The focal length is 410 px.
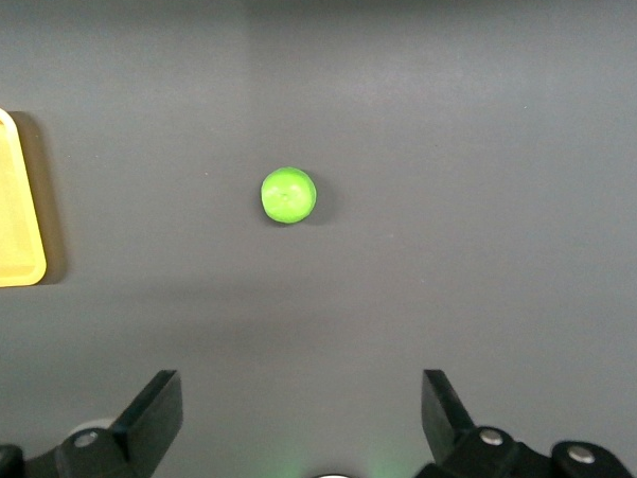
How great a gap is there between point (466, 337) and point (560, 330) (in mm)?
147

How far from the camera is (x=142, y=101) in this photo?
1.946ft

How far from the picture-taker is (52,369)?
69.2 centimetres

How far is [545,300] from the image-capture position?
2.081 feet

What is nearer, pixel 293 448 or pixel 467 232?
pixel 467 232

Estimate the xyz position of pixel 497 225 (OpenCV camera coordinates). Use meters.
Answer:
(0.269, -0.021, 0.612)

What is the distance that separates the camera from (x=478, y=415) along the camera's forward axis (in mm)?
680

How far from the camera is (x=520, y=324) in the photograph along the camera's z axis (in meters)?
0.644

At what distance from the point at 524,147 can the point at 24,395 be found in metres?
0.907

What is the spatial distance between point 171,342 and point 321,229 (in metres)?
0.313

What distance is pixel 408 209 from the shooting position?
0.612 metres

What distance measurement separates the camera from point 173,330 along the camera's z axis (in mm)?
668

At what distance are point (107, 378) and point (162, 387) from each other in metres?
0.661

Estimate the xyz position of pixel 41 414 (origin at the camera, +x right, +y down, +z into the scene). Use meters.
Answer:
(-0.483, 0.307, 0.711)

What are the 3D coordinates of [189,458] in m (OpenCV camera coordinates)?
(-0.228, 0.388, 0.719)

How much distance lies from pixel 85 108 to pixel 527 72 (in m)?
0.635

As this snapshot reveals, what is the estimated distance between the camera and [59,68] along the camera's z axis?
23.16 inches

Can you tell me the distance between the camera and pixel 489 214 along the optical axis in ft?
1.999

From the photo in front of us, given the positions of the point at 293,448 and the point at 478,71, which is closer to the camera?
the point at 478,71

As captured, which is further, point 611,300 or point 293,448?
point 293,448

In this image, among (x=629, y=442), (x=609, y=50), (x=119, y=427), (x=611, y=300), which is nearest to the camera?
(x=119, y=427)

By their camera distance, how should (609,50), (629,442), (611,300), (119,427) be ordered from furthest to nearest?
(629,442) → (611,300) → (609,50) → (119,427)

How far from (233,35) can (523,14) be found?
39.7cm
